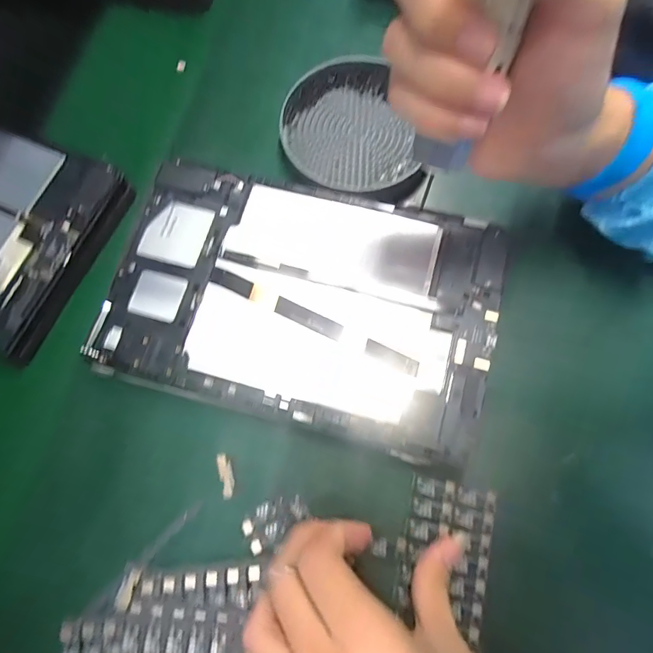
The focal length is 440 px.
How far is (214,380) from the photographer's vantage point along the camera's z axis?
26.6 centimetres

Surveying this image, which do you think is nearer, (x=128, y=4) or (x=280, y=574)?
(x=280, y=574)

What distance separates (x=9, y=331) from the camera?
29.2cm

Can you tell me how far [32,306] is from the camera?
0.971 ft

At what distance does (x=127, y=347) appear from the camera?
0.276m

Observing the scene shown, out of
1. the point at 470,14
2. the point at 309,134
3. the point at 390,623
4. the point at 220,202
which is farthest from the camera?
the point at 309,134

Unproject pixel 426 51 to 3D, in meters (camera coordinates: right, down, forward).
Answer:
(0.038, -0.103, 0.166)

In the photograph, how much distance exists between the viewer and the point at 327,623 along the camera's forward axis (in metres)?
0.190

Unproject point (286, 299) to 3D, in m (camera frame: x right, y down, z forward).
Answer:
(-0.026, -0.017, 0.282)

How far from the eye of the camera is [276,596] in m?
0.208

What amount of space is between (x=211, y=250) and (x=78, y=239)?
0.326 feet

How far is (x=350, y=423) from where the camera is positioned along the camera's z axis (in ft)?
0.844

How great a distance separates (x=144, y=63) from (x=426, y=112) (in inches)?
14.88

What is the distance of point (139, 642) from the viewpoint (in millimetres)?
242

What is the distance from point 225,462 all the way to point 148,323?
0.329ft

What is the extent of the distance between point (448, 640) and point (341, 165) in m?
0.298

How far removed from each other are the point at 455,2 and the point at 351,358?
17.8 cm

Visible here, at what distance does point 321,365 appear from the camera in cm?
27.0

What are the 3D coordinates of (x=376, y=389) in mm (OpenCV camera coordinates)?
(30, 38, 263)

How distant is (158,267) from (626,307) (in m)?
0.319

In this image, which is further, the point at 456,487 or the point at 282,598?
the point at 456,487

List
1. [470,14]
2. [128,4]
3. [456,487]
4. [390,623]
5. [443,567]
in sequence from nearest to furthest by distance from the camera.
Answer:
[470,14] < [390,623] < [443,567] < [456,487] < [128,4]

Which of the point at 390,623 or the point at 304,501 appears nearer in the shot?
the point at 390,623
